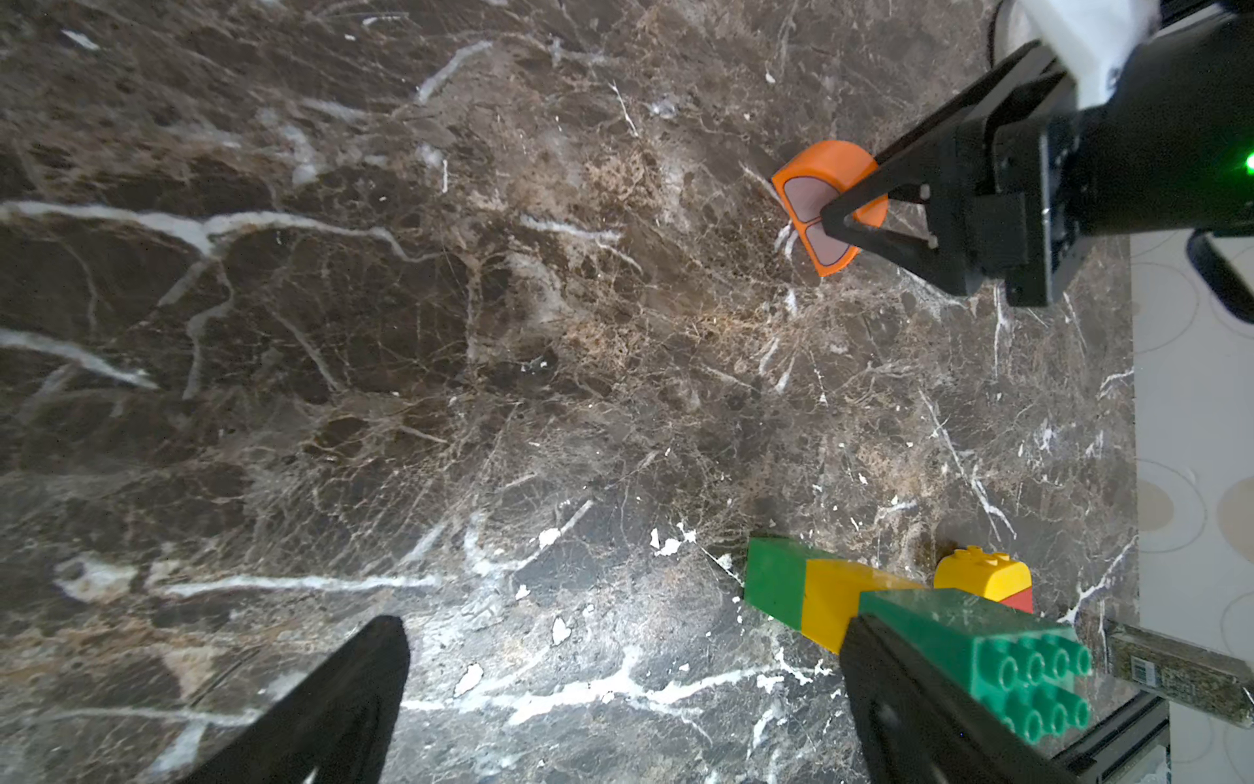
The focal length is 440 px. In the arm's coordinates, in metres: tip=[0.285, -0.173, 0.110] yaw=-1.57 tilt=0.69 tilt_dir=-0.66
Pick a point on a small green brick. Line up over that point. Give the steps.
Small green brick: at (777, 556)
Where the gripper would land: (513, 535)
Error right in the picture: about 0.127 m
Error up in the picture: about -0.020 m
Picture right, in the arm's axes = (cos(yaw), sin(yaw)) = (cos(-1.57), sin(-1.57)) = (0.001, -1.000)
Picture up, in the arm's axes = (-sin(yaw), cos(yaw)) = (1.000, 0.001)
Move = error right * picture right + error up * picture up = 0.127 * (0.001, -1.000) + (-0.020) * (1.000, 0.001) = (-0.020, -0.127) m
Target = tip + move = (0.285, -0.173) + (-0.020, -0.127) = (0.265, -0.300) m
Distance to move = sqrt((-0.020)^2 + (-0.127)^2) = 0.129 m
Lined up already (within 0.02 m)? 0.129 >= 0.02, so no
